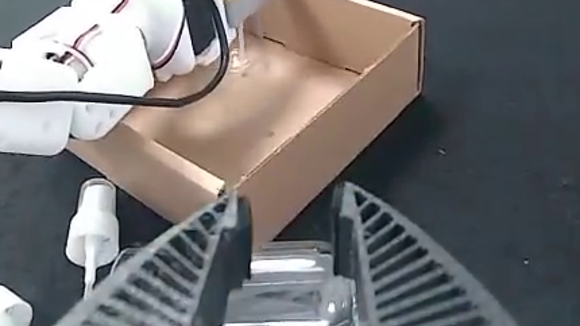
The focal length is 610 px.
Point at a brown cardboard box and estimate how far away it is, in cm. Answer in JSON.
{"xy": [333, 73], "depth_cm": 38.9}
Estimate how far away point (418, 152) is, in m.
0.308
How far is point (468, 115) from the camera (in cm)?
32.3
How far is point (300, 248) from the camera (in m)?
0.263
